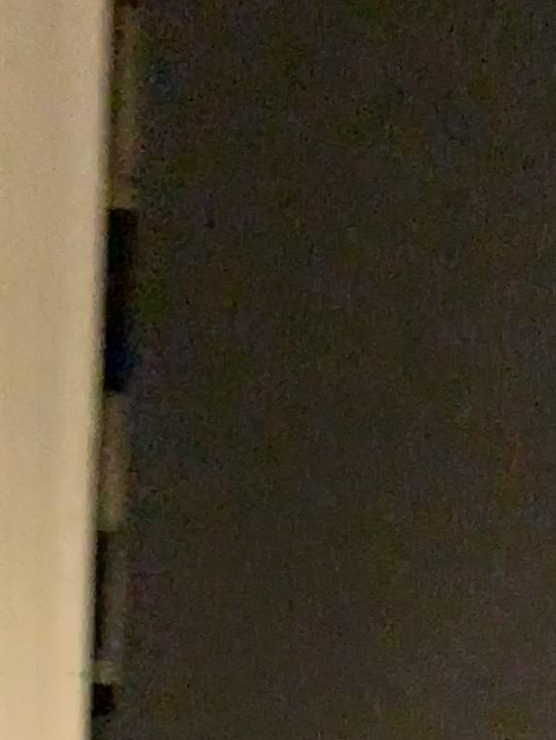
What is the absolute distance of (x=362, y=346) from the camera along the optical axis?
116cm

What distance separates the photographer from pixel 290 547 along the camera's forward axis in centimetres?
120

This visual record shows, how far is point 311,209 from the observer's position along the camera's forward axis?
1125 mm

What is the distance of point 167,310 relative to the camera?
1.13 m

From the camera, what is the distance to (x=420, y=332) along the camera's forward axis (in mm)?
1161

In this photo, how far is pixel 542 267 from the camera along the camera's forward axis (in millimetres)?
1155

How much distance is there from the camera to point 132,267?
109cm

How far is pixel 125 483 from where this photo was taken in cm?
117

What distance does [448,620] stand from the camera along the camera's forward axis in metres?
1.24
